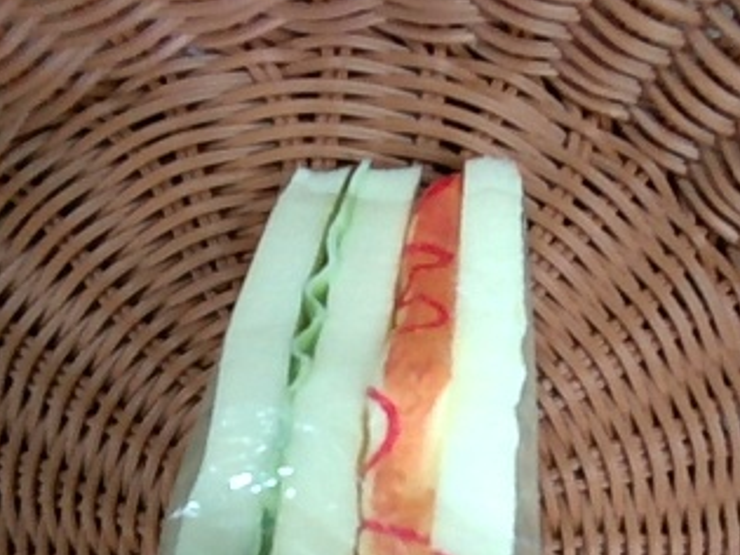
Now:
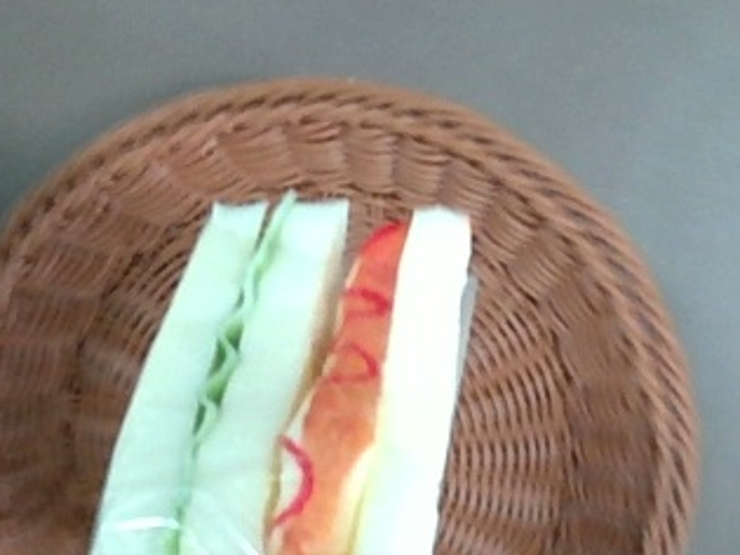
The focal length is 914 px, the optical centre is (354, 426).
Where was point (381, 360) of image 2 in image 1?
moved
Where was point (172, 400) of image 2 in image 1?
moved
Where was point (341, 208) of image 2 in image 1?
moved
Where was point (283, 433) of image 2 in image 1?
moved
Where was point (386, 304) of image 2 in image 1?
moved
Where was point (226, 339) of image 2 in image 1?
moved
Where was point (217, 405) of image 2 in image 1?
moved
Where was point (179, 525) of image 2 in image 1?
moved
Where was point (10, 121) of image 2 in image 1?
out of view
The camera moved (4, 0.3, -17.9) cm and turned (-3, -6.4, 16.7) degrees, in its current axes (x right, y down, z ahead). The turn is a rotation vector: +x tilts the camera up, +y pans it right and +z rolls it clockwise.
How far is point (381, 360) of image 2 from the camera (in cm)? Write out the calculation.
Match in image 1: it moved, so can't triangulate
Depth: about 14.7 cm
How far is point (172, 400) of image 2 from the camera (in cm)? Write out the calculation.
Match in image 1: it moved, so can't triangulate
Depth: about 14.5 cm
